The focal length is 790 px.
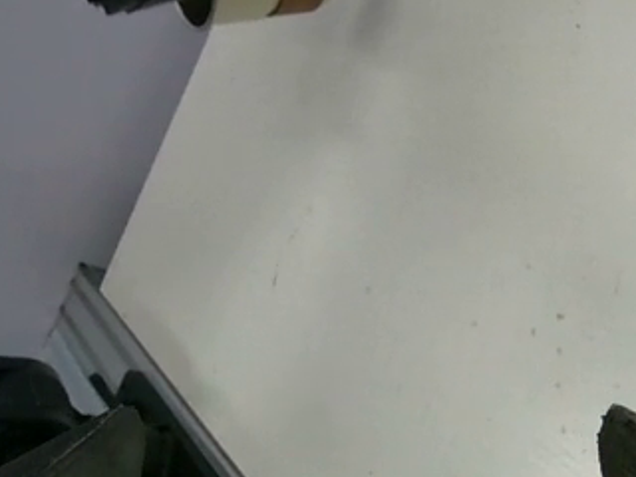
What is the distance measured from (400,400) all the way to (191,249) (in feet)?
0.935

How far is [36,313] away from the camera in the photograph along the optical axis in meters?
0.792

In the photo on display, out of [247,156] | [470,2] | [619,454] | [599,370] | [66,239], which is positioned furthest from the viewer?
[66,239]

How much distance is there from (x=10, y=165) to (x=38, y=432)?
336mm

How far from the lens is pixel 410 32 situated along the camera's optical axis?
1.659 ft

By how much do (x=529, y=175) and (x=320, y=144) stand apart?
188mm

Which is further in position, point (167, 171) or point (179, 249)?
point (167, 171)

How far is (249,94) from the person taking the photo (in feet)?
2.115

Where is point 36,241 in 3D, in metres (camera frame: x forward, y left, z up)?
(0.769, 0.268, -0.004)

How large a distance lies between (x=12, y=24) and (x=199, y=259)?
0.878 feet

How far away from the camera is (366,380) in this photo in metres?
0.440

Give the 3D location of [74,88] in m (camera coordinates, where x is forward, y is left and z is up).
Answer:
(0.742, 0.220, 0.135)

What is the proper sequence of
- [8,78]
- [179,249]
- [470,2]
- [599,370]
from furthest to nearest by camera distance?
[8,78]
[179,249]
[470,2]
[599,370]

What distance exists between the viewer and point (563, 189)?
37.4 cm

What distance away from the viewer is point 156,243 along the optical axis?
0.700m

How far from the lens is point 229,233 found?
607 millimetres

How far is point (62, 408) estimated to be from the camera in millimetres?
495

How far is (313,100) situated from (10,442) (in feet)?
0.987

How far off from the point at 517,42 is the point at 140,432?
0.345 metres

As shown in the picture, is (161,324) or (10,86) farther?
(10,86)

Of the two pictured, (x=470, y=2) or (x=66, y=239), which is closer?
(x=470, y=2)

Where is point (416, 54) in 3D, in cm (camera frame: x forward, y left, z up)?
(49.3, -6.1, 11.3)

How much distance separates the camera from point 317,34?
0.593m
